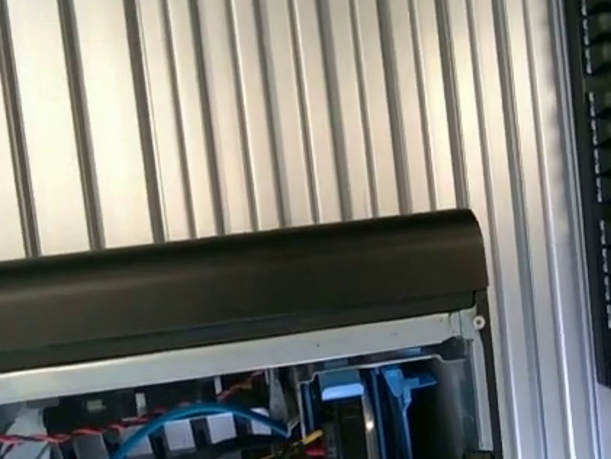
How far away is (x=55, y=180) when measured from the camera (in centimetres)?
36.8

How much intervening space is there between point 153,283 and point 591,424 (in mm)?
343

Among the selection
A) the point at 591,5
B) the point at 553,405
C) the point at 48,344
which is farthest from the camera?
the point at 553,405

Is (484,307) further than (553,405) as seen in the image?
No

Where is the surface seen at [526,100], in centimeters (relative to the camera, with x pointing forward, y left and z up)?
(38.8, -15.2, 8.9)

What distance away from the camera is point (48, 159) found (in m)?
0.368

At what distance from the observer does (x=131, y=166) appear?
37.1cm

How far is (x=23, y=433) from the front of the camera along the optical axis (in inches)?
10.46

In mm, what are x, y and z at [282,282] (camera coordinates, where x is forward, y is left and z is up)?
(205, 8, -19)

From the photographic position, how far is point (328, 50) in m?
0.379

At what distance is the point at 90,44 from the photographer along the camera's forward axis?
37.0 centimetres

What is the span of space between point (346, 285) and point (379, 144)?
19.5cm

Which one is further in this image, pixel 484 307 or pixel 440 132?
pixel 440 132

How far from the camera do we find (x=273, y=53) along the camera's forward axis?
1.237ft

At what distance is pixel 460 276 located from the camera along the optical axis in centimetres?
20.8

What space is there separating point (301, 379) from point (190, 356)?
4.6 cm

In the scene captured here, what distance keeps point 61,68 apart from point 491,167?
0.940 feet

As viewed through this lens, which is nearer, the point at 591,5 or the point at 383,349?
the point at 383,349

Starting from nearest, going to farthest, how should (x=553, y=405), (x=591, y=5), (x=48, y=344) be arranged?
(x=48, y=344) → (x=591, y=5) → (x=553, y=405)

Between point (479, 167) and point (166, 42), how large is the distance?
22.2 centimetres

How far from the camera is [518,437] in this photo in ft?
1.274

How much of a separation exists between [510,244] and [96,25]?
12.08 inches

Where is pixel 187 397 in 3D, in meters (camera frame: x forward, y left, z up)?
(0.264, 0.054, -0.077)
